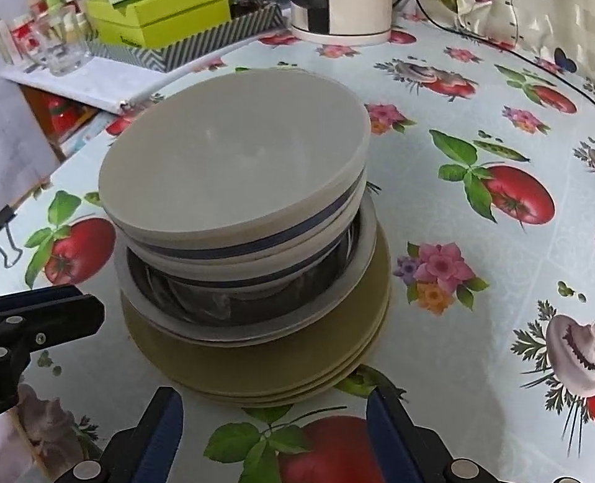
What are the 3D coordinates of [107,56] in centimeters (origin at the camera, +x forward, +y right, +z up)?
(53.6, -31.1, 32.8)

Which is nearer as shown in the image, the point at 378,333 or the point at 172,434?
the point at 172,434

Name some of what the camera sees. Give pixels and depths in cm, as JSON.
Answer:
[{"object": "plates", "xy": [334, 343], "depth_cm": 16.7}]

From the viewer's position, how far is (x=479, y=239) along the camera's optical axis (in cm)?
24.3

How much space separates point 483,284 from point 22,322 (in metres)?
0.244

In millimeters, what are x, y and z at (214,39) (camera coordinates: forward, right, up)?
(475, -110, 287)

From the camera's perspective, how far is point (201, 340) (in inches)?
5.66

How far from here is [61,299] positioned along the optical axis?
5.49 inches

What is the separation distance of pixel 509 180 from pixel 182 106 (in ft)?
0.840

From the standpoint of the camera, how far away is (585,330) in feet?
0.633

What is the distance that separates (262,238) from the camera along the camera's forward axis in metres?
0.116

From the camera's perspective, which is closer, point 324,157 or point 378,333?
point 324,157

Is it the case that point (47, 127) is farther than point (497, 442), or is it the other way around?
point (47, 127)

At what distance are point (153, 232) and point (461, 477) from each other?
0.357 ft

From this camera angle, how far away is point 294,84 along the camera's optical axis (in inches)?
6.53

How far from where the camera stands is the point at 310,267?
0.144m

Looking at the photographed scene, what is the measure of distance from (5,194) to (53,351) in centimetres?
101.9

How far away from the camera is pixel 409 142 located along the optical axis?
31.3 cm
